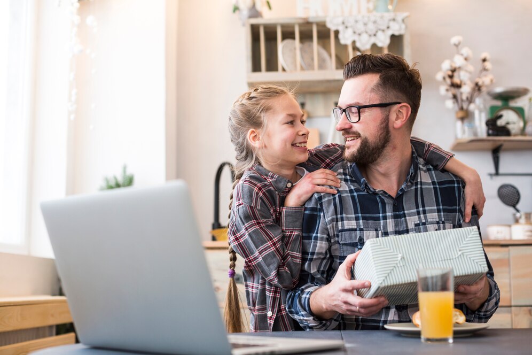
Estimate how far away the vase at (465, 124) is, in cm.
313.7
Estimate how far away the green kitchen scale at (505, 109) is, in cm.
315.0
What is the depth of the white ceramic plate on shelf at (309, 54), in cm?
317.4
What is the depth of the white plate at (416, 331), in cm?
92.4
